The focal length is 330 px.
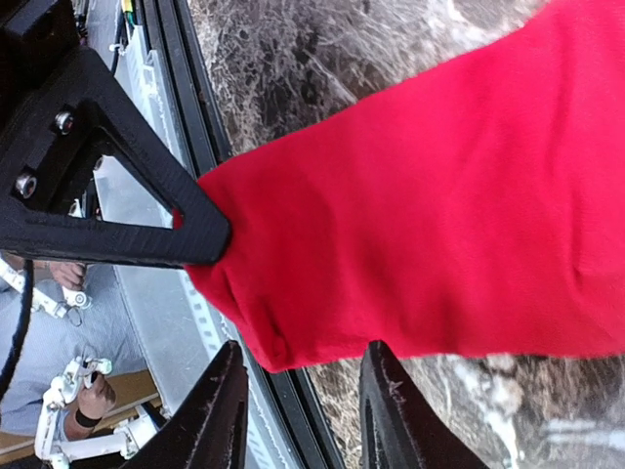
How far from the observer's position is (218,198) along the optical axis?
10.8 cm

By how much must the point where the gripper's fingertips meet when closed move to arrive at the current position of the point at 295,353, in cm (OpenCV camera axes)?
(-0.4, 1.0, 2.8)

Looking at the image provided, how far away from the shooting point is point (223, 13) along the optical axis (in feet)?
0.463

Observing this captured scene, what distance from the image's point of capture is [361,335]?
0.102 meters

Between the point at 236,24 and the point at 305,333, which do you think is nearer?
the point at 305,333

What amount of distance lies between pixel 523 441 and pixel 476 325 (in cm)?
4.8

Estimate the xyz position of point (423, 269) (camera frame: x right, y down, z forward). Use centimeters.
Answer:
(3.3, 0.9, 8.7)

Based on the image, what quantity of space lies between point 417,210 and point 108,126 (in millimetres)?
95

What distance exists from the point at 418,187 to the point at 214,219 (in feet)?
0.201

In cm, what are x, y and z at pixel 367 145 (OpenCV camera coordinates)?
(1.9, -2.6, 9.2)

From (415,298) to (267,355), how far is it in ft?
0.169

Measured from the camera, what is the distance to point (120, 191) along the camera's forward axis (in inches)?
15.27

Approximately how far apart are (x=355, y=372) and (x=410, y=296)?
0.056m

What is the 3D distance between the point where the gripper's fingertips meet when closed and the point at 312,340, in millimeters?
27

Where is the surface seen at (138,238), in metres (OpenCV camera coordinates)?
(-0.047, 0.001, 0.088)

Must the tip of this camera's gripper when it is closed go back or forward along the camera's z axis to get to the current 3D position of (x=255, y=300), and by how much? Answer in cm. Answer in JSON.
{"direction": "forward", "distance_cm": 2.5}

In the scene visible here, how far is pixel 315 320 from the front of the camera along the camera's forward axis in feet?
0.346

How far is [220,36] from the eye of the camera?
14.7 cm

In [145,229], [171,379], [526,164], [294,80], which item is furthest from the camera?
[171,379]

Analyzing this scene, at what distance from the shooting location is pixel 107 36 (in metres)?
0.339

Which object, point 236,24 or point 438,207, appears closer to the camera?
point 438,207

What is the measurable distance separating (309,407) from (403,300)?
0.357ft

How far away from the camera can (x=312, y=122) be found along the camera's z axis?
4.55 inches

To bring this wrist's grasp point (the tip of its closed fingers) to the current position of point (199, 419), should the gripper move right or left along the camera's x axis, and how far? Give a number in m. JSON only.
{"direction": "left", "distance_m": 0.018}

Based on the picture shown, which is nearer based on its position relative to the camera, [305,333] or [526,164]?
[526,164]

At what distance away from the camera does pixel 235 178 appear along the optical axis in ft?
0.353

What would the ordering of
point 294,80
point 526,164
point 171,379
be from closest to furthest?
point 526,164, point 294,80, point 171,379
